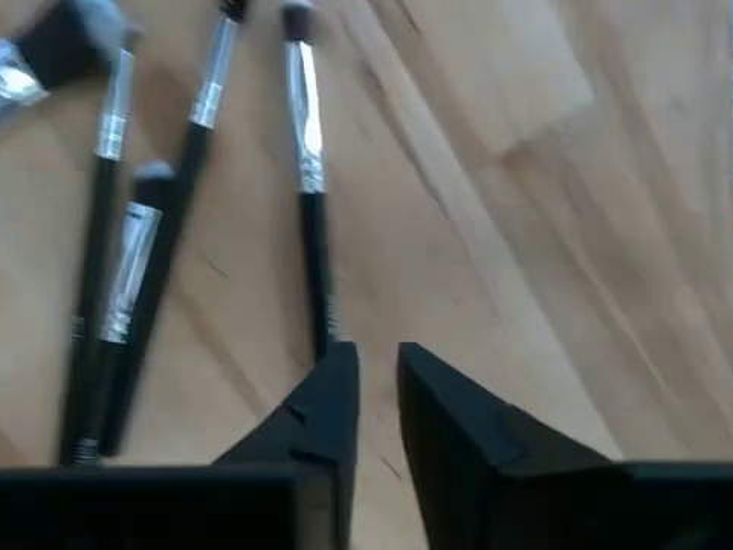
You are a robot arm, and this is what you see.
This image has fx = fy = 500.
What's the camera's distance to the point at (426, 396) in inches? No need to be exact. Answer: Roughly 3 in
What is the depth value of the point at (319, 93) in inches? No need to be exact. Answer: Roughly 6 in
What distance is the point at (713, 312) from the camera at in inches? No need to be exact. Answer: Roughly 6 in
What's the camera depth reading for the point at (144, 349) in inches? No need to be exact. Answer: Roughly 6 in
dist the point at (495, 370) to the point at (110, 330) in inches? No need to be exact. Answer: Roughly 5 in
Tell me the distance from the camera to the point at (142, 86). Answer in inches. No need to be exact. Answer: Roughly 5 in
Estimate depth: the point at (110, 330). Answer in inches. No need to be exact. Answer: Roughly 6 in
